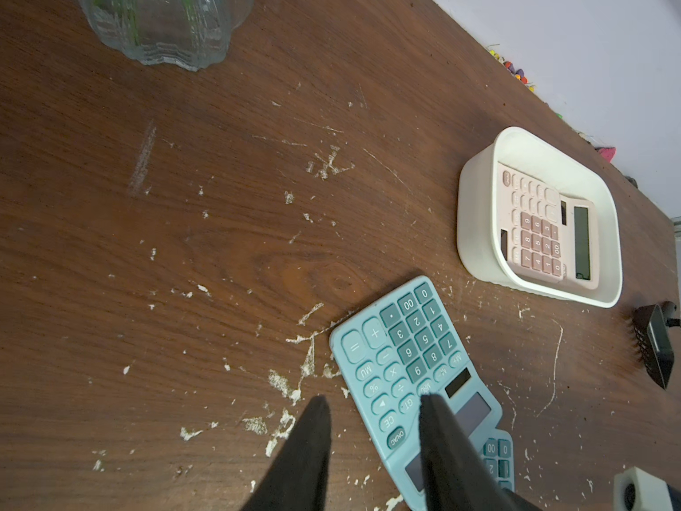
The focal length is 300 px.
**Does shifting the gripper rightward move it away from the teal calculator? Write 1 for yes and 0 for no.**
0

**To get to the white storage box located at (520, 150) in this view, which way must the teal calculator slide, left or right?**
right

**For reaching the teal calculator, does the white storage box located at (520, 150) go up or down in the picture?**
down

